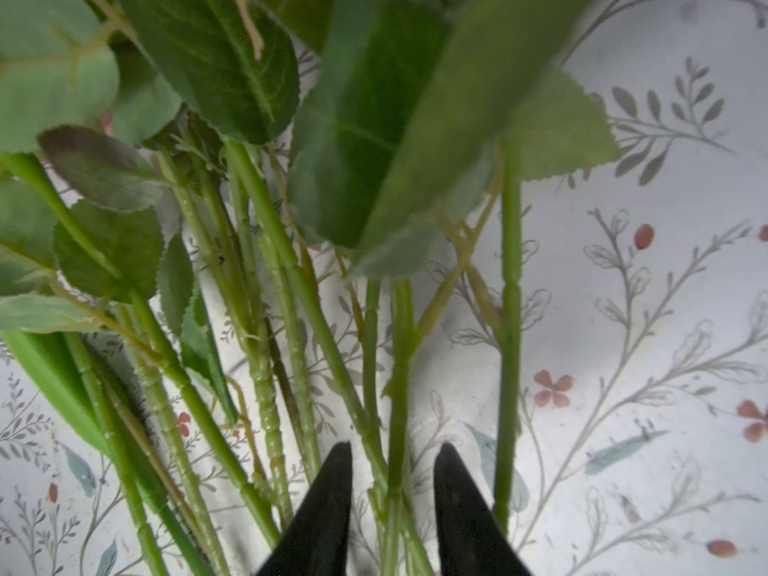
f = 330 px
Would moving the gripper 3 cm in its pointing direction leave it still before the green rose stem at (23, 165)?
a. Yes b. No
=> a. Yes
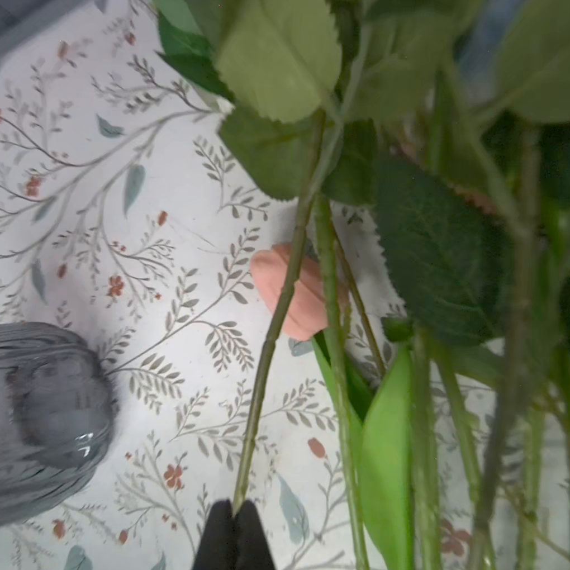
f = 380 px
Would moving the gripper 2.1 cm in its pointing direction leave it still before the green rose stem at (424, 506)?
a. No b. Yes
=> b. Yes
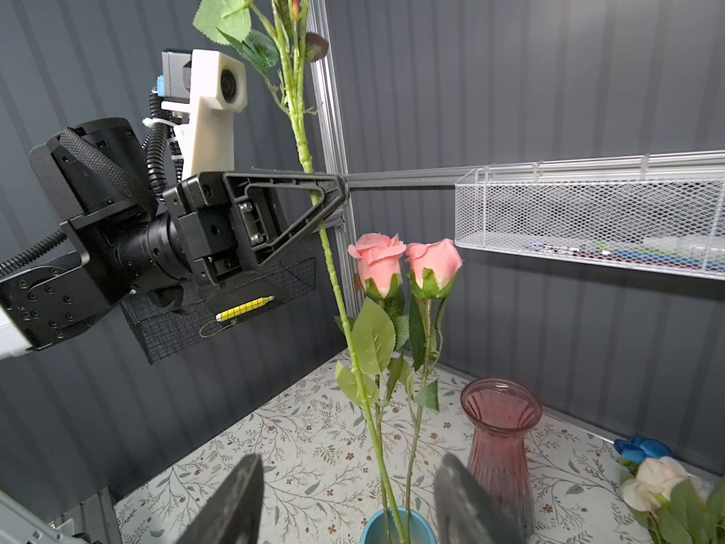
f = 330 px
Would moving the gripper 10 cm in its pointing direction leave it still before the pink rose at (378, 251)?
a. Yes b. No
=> a. Yes
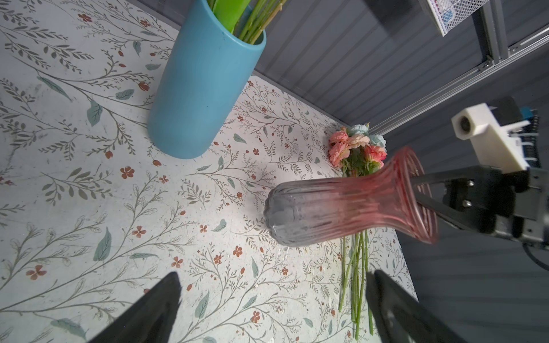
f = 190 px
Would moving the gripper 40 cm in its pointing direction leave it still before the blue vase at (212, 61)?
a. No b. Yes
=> a. No
